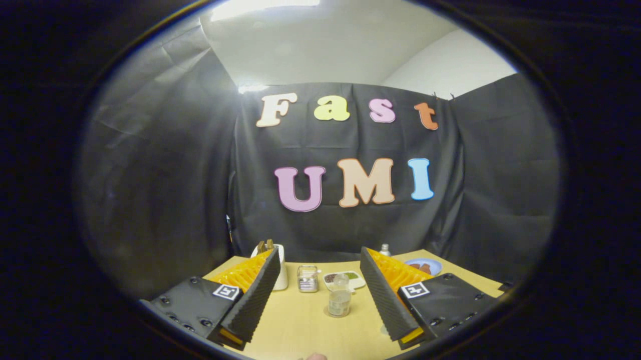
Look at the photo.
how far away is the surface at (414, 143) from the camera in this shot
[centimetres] Approximately 101.1 centimetres.
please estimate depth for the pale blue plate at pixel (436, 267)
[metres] Approximately 0.541 metres.
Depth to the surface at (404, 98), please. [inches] Approximately 43.3 inches.
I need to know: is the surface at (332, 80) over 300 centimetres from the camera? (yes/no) No.
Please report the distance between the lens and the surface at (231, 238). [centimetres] Approximately 89.2 centimetres.
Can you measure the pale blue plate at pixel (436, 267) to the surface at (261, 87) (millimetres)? Approximately 1817 millimetres.
